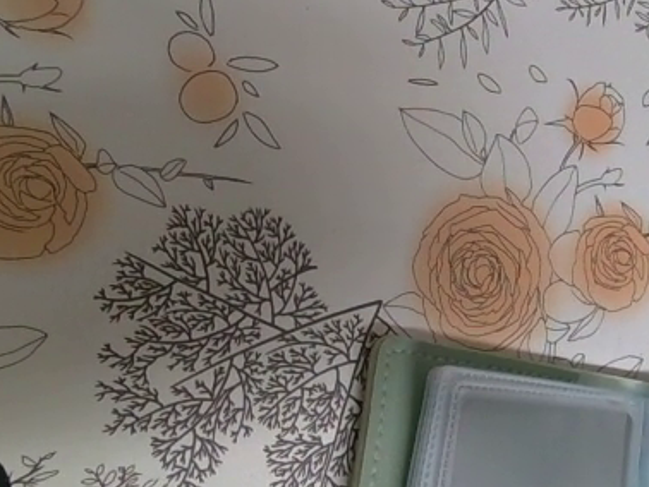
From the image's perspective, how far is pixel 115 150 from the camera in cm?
13.5

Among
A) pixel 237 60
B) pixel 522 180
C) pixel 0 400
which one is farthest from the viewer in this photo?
pixel 522 180

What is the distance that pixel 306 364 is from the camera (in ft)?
0.48

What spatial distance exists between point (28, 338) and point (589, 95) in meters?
0.15

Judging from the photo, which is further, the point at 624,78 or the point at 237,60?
the point at 624,78

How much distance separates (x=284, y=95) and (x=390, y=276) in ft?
0.16

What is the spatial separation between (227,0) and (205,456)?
0.10 metres

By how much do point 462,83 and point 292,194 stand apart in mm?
53

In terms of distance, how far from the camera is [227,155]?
0.14 meters

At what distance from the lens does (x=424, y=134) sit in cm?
16.1

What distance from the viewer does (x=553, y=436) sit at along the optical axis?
6.26 inches

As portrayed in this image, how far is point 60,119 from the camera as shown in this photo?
0.13m

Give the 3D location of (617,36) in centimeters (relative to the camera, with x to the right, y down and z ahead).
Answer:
(8.1, -5.7, 18.4)

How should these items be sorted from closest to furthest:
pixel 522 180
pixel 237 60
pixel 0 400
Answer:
pixel 0 400 → pixel 237 60 → pixel 522 180

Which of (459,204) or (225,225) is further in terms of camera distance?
(459,204)

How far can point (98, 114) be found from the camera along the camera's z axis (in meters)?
0.13

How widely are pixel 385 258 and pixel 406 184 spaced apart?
0.02m

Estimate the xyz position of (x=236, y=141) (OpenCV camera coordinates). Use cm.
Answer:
(-1.9, -2.2, 14.4)

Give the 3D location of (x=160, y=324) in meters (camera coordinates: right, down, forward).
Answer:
(-0.033, 0.017, 0.136)

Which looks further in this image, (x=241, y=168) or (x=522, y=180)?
(x=522, y=180)

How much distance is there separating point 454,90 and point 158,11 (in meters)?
0.07

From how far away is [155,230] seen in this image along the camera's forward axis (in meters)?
0.14

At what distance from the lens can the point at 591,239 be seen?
0.18 metres
